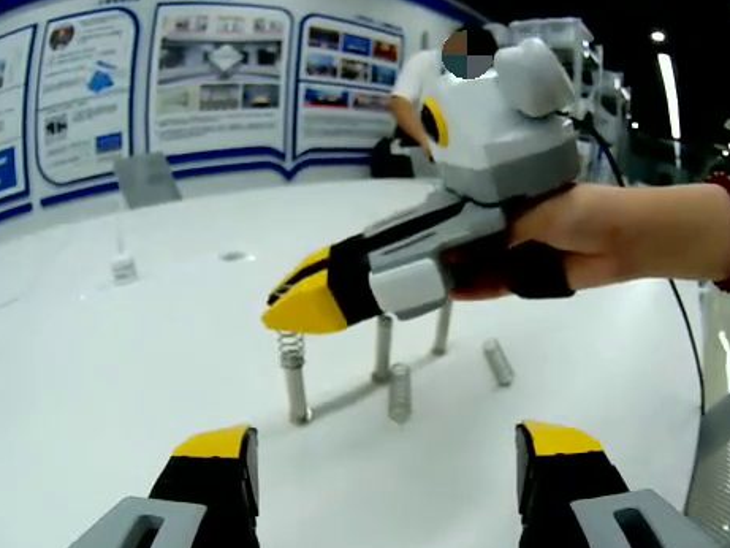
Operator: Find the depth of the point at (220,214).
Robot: Roughly 0.750 m.
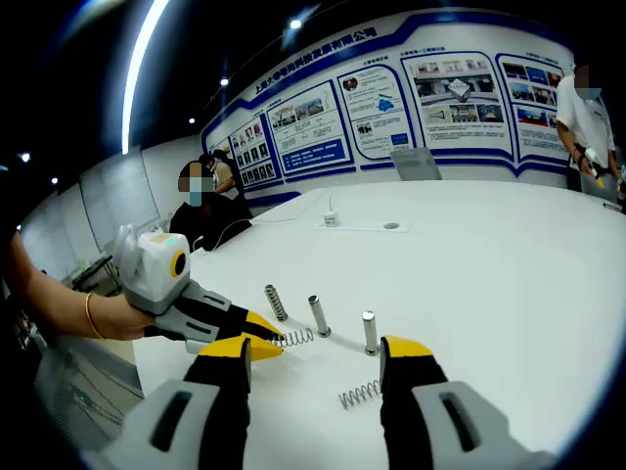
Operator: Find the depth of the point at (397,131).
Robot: Roughly 1.789 m.
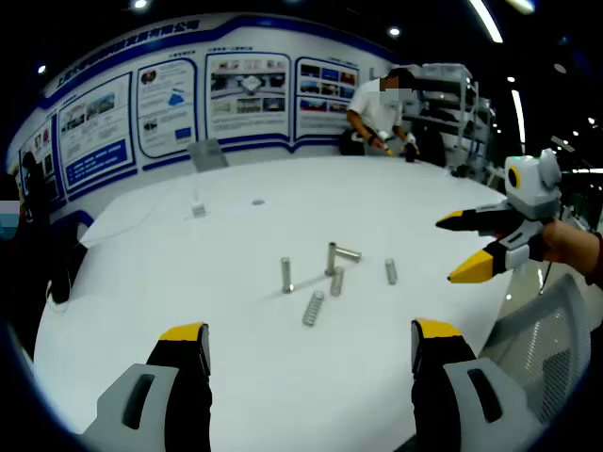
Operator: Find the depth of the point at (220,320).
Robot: Roughly 0.230 m.
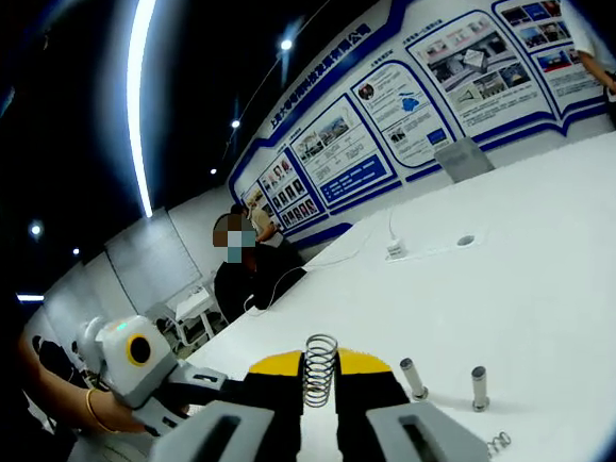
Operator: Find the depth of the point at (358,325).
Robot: Roughly 0.350 m.
